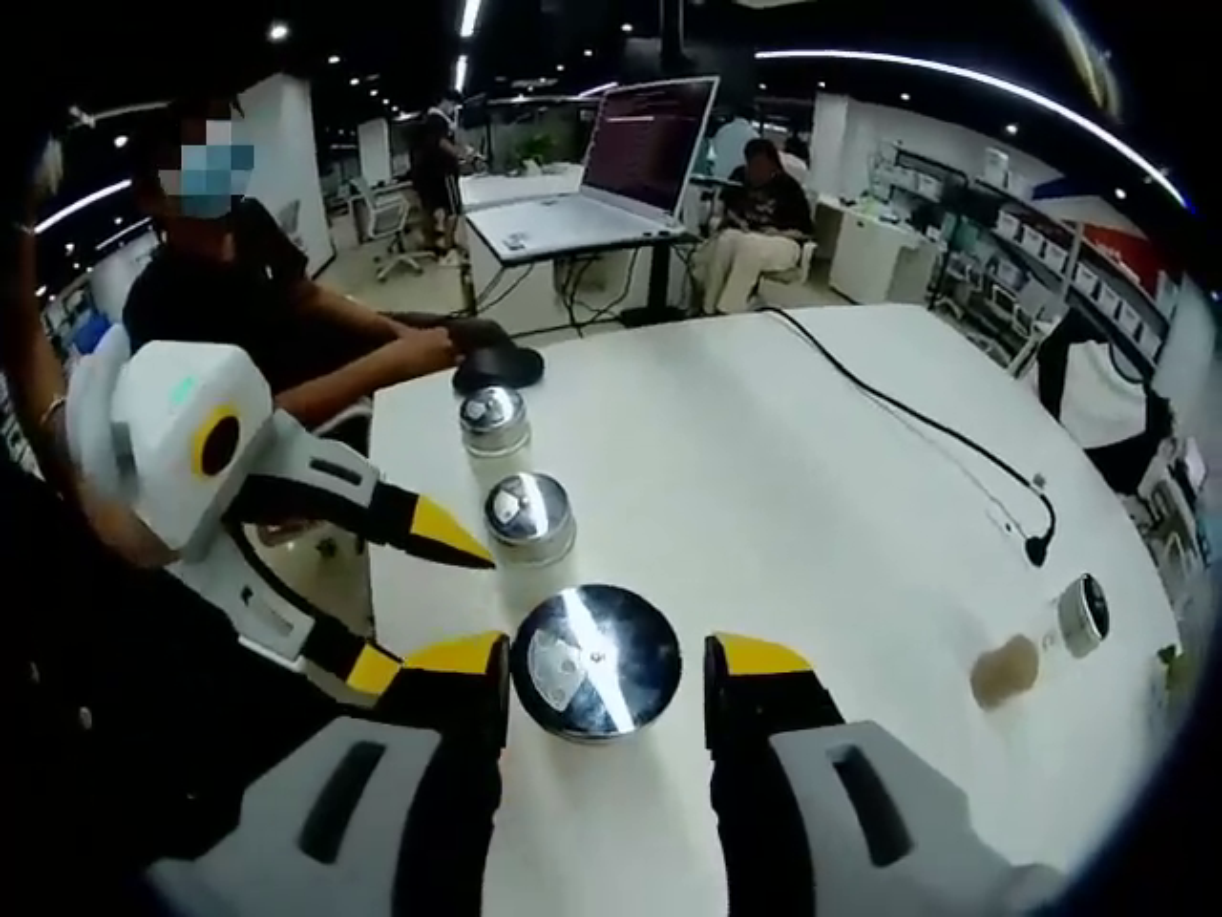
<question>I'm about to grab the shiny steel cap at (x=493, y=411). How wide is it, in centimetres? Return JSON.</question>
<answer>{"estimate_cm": 4.3}</answer>
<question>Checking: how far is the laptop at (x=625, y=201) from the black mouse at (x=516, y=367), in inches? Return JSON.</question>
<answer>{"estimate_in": 15.2}</answer>
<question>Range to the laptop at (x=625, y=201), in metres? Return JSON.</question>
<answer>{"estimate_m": 0.570}</answer>
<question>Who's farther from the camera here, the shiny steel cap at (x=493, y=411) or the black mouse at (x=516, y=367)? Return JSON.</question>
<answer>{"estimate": "black mouse"}</answer>
